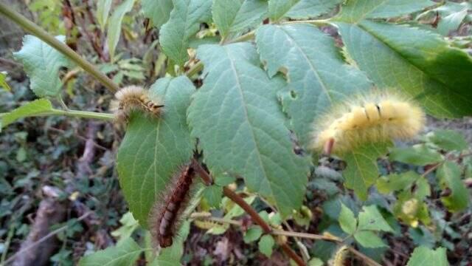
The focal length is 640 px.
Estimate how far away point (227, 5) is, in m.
0.251
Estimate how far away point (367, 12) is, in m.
0.233
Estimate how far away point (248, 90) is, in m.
0.222
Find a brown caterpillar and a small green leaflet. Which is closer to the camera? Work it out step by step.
Brown caterpillar: pixel (171, 207), depth ≈ 26.9 cm
Small green leaflet: pixel (247, 125), depth ≈ 21.5 cm
Depths: 21.5 < 26.9
Answer: small green leaflet
